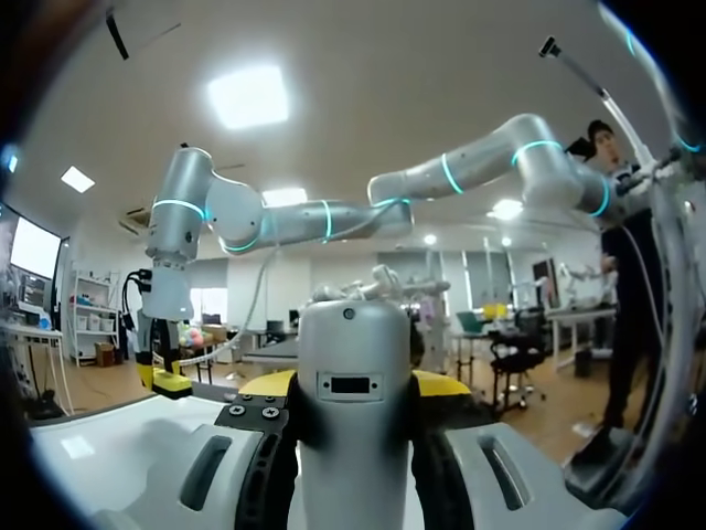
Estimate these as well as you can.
1. Tell me how much more distant the point at x=409, y=294 is than the inspection probe at pixel x=353, y=432. I need it in metres. Round it. Answer in a sentence.
The extra depth of the point at x=409, y=294 over the inspection probe at pixel x=353, y=432 is 1.7 m.
2. Check whether the point at x=366, y=329 lies at a greater depth than the point at x=488, y=375.
No
3. So how far away from us is the point at x=359, y=187 in this picture in metres? Round it. Answer in a sentence.
The distance between the lens and the point at x=359, y=187 is 3.0 m.
4. What depth would a depth sensor at the camera report for the point at x=235, y=159 in metres? Round it. Answer in a sentence.
The point at x=235, y=159 appears at a camera distance of 2.1 m.
5. Which lies at the greater depth: the point at x=362, y=440 or the point at x=323, y=119? Answer in a sentence.
Between the point at x=323, y=119 and the point at x=362, y=440, the one that lies farther from the camera is the point at x=323, y=119.
6. Please give distance of the inspection probe at pixel x=353, y=432 from the point at x=323, y=119. I need it in metres. Round it. Answer in a sentence.
The 3D distance between the inspection probe at pixel x=353, y=432 and the point at x=323, y=119 comes to 2.3 m.
